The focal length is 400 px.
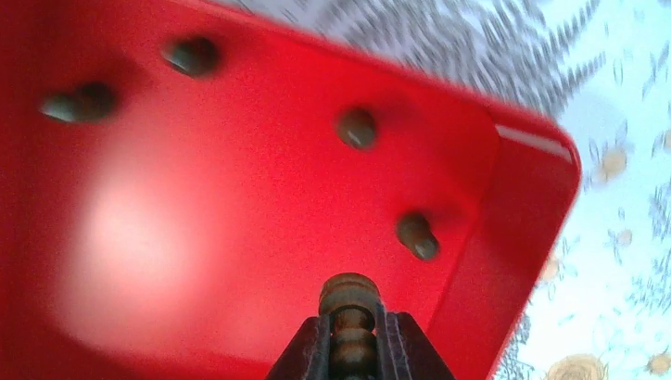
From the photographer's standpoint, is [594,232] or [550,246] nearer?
[550,246]

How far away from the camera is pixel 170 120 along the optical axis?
6.26 inches

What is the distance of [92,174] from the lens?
16.3 centimetres

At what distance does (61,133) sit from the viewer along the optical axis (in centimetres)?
15.7

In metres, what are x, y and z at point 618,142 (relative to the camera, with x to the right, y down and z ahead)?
(0.132, -0.022, 0.179)

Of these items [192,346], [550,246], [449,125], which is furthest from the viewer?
[192,346]

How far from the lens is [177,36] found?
151 mm

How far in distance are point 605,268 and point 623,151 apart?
0.201 feet

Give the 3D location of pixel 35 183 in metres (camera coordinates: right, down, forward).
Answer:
(-0.118, -0.002, 0.161)

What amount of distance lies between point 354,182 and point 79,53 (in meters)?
0.115

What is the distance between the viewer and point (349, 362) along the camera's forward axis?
7.0cm

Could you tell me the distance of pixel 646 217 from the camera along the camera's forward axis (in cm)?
19.1

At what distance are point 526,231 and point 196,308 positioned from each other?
0.145m

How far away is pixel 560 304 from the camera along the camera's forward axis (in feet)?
0.661

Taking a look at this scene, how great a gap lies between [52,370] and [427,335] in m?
0.177

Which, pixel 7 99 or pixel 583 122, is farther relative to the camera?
pixel 583 122

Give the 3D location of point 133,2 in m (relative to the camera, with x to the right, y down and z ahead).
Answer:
(-0.072, -0.068, 0.146)

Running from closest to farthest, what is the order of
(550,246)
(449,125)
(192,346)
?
(550,246)
(449,125)
(192,346)

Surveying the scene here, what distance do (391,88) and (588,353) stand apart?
0.184 m

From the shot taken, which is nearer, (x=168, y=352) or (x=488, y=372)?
(x=488, y=372)

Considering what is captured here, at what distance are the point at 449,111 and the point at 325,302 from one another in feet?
0.345

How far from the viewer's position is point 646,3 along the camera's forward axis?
6.39 inches

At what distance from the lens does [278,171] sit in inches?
6.63
